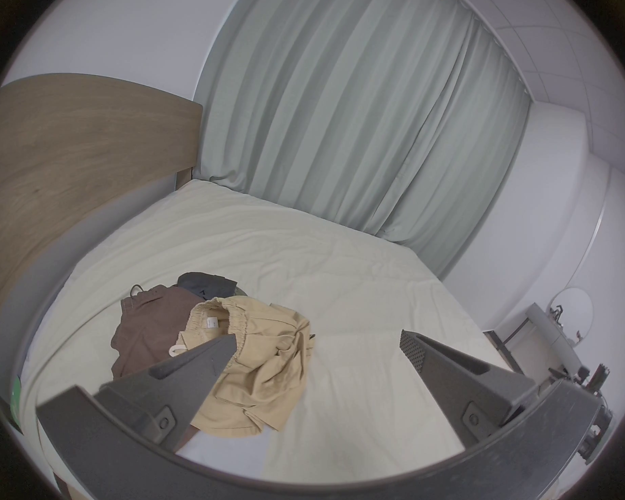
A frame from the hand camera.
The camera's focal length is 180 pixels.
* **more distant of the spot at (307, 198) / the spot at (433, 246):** The spot at (433, 246)
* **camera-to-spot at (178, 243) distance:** 50.8 centimetres
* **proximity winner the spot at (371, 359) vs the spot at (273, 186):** The spot at (371, 359)
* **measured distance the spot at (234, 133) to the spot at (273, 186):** 44.1 centimetres
